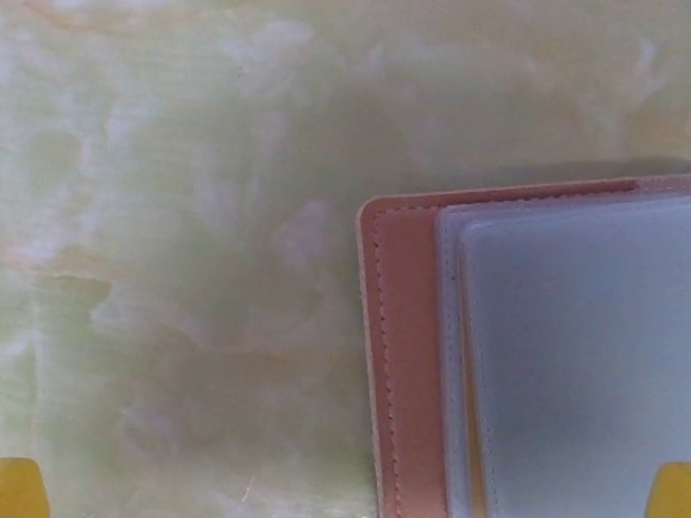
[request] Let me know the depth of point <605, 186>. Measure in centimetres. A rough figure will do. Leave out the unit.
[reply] 13
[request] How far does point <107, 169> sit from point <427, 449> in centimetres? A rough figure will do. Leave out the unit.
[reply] 9
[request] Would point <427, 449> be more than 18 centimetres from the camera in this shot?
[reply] no
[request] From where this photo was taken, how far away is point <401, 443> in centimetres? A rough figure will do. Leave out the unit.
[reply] 13
